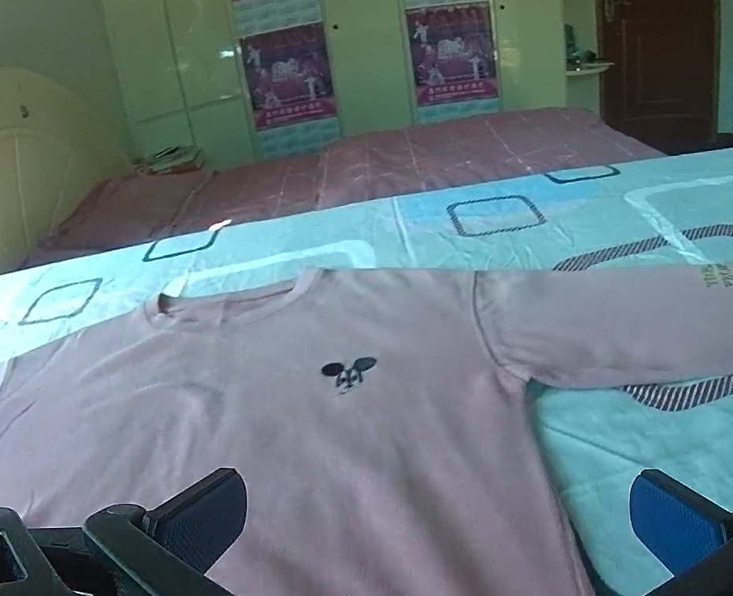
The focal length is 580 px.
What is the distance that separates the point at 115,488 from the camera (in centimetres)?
35.3

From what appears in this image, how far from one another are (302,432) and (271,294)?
0.210 meters

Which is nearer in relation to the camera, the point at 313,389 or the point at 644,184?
the point at 313,389

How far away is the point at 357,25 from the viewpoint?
238.7 centimetres

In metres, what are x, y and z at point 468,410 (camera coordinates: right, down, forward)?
(0.063, 0.071, 0.359)

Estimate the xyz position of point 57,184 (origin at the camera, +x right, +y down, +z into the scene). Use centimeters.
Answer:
(-109.7, -40.6, 183.3)

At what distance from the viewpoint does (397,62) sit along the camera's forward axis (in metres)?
2.469

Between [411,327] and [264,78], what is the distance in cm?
232.9

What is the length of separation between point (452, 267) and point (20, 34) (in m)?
1.976

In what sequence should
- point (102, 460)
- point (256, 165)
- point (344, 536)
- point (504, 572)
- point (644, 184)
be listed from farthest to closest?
point (256, 165), point (644, 184), point (102, 460), point (344, 536), point (504, 572)

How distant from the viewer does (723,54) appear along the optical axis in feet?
9.271

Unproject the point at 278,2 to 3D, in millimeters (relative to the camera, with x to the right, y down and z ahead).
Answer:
(-416, -1298, 2332)

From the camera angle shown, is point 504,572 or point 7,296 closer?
point 504,572

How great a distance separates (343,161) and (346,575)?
1638mm

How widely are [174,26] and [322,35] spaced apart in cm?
68.5

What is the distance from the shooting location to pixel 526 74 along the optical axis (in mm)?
2497

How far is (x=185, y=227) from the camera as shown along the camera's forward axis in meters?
1.714

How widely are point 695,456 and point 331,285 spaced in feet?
1.164

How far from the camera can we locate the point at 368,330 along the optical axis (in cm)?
46.5

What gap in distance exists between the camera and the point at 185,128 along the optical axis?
8.484 feet

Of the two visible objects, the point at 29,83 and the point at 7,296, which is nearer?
the point at 7,296

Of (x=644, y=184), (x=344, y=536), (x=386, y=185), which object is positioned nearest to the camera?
(x=344, y=536)

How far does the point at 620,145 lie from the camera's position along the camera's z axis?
1.488 metres
